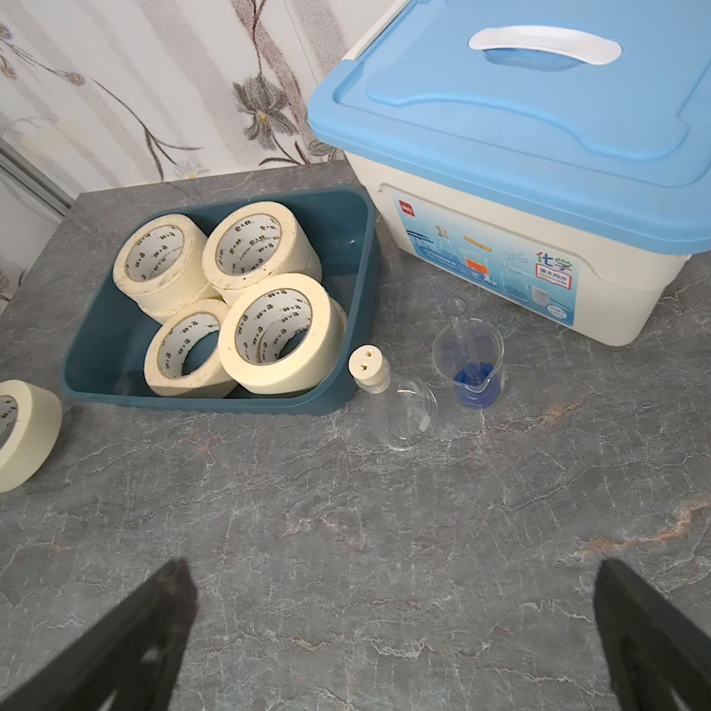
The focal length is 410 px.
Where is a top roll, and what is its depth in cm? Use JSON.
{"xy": [258, 245], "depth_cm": 49.5}
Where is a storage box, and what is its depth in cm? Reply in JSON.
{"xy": [568, 144], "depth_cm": 25.2}
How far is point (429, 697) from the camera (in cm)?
29.6
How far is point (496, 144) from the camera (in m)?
0.271
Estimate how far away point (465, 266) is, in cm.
40.6
